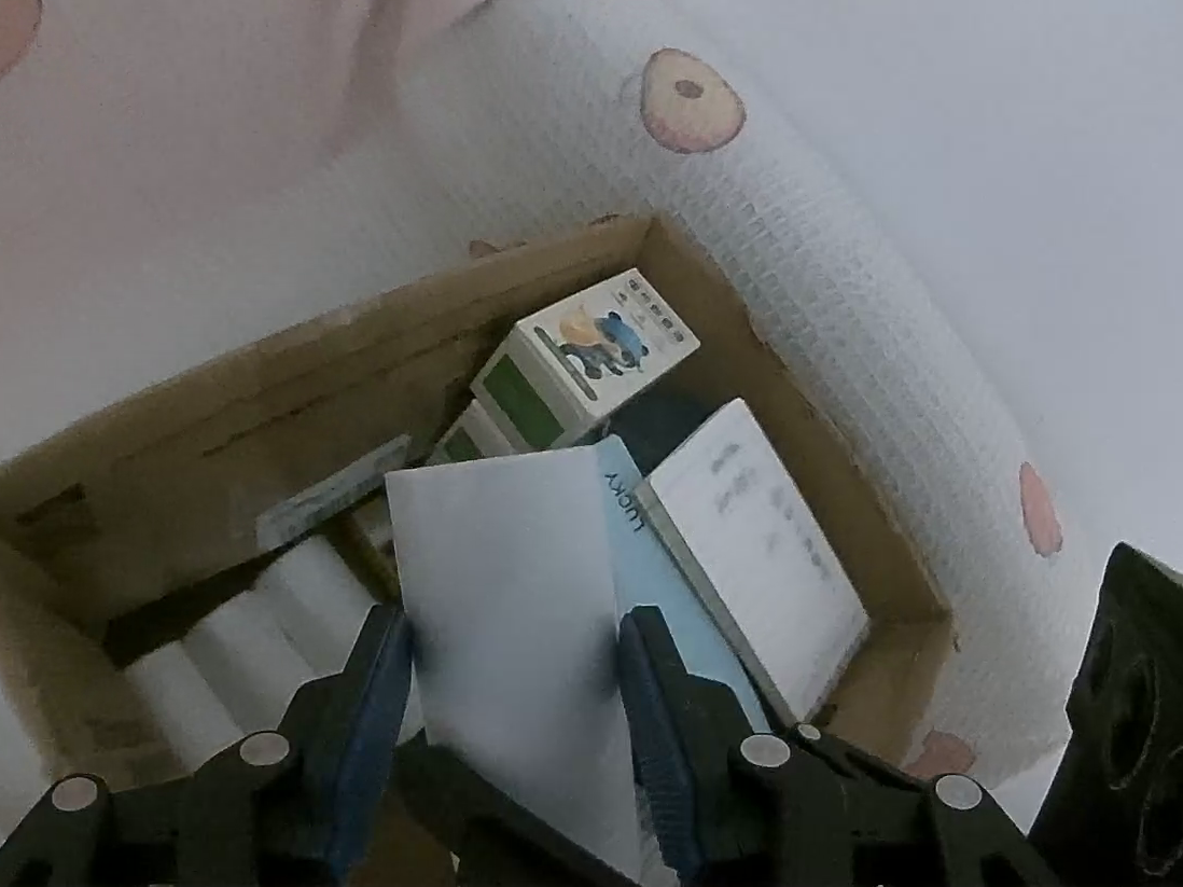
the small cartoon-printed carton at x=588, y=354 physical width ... 4.6 cm
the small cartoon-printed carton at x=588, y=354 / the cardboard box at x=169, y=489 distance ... 15.3 cm
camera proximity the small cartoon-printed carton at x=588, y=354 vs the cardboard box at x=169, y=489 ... the cardboard box
